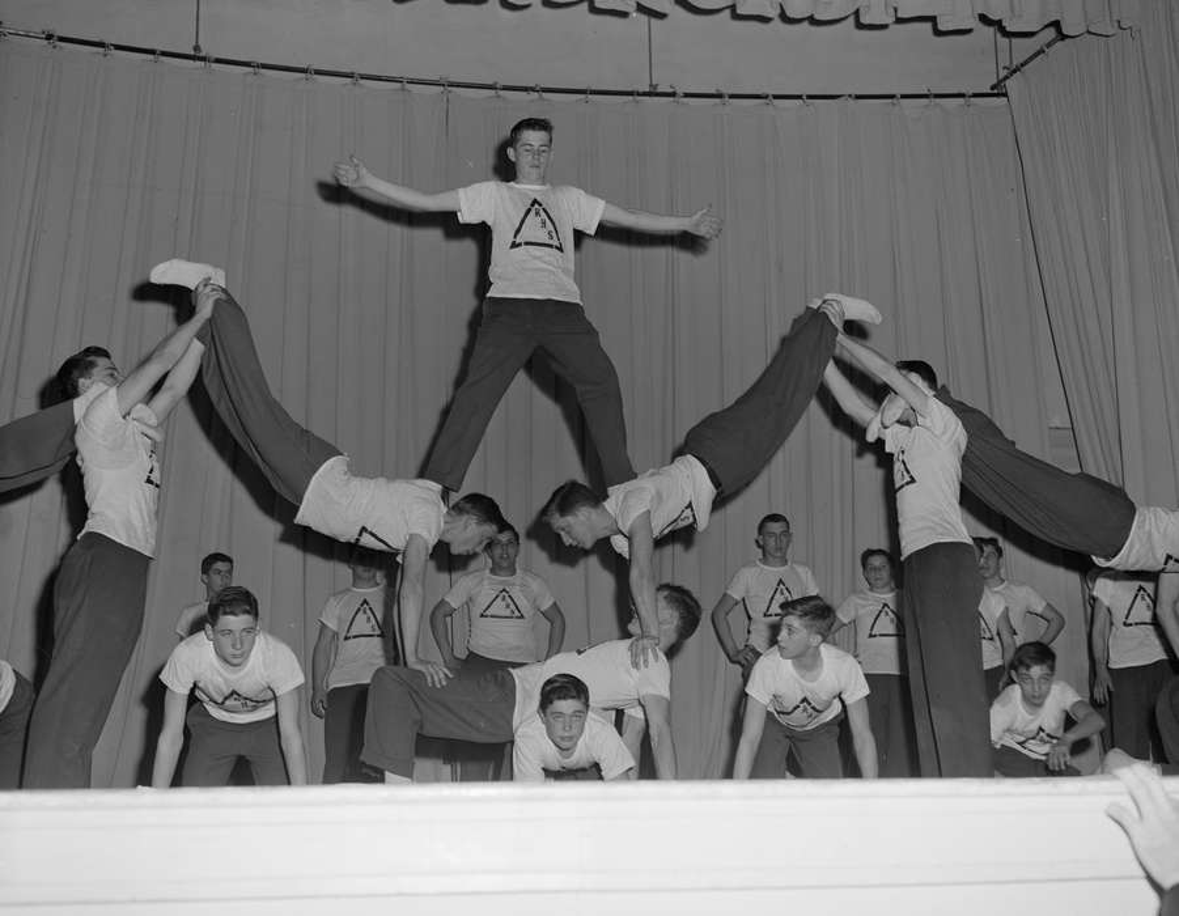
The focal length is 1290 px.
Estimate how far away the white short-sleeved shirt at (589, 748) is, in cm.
404.7
